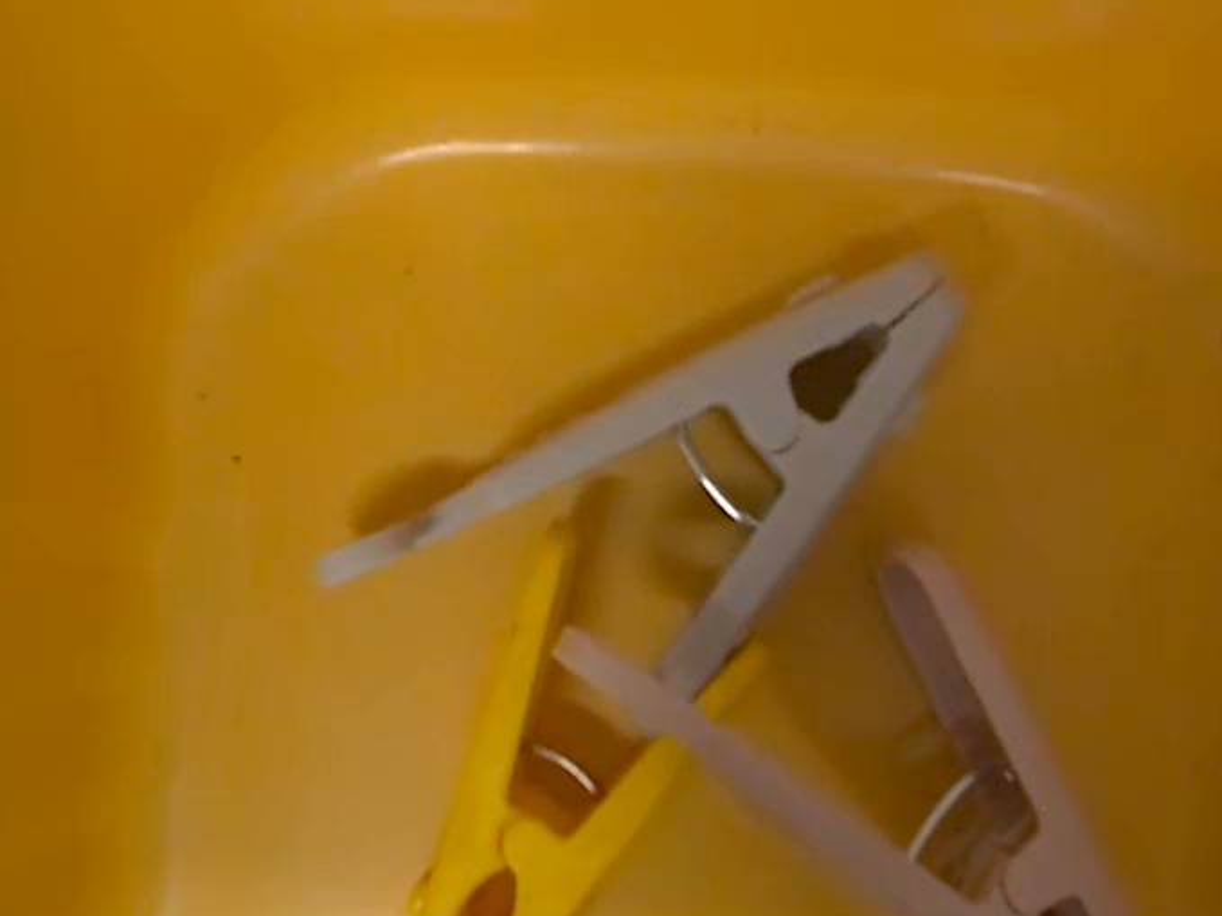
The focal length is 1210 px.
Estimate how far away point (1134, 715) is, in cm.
14.4
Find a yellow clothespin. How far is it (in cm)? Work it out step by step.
Pixel: (522, 861)
Edges: (463, 765), (643, 827)
Size in pixels = √((643 - 463)² + (827 - 765)²) = 190 px
Actual size ≈ 2.1 cm
Depth = focal length · actual size / size in pixels = 1210 · 2.1 / 190 = 13.4 cm
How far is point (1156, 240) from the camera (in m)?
0.145
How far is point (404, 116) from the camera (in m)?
0.146
